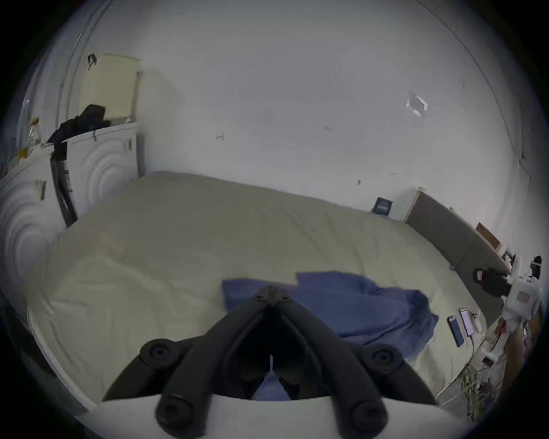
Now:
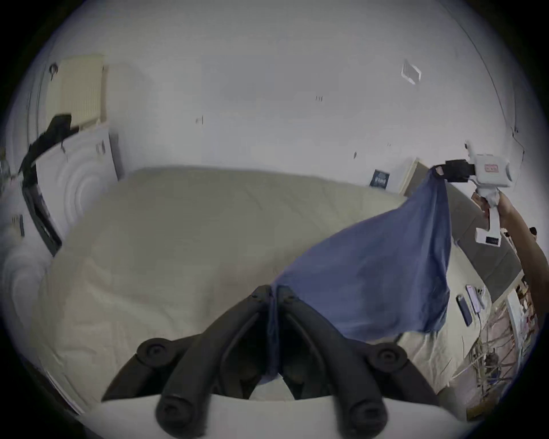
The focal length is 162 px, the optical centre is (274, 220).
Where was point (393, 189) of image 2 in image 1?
[396, 217]
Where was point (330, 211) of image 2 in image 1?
[329, 230]
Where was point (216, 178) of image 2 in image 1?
[230, 190]
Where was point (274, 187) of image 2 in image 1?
[281, 204]
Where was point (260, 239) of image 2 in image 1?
[262, 244]
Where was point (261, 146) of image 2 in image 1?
[273, 166]
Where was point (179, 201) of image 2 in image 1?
[195, 204]
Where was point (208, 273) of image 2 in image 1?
[213, 264]
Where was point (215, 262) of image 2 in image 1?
[220, 256]
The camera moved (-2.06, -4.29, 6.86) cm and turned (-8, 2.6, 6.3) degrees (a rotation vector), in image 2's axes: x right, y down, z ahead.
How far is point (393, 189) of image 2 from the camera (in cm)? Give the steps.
In image 1: (396, 217)
Lens distortion: too large to triangulate
Depth by eye ≈ 114.5 cm
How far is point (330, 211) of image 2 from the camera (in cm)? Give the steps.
In image 1: (329, 230)
Lens distortion: small
Without the rotation = (329, 230) rotated by (8, -2.6, -6.3) degrees = (321, 202)
Parallax in x = 321 − 330 = -9 px, too small to triangulate
Depth by eye ≈ 64.1 cm
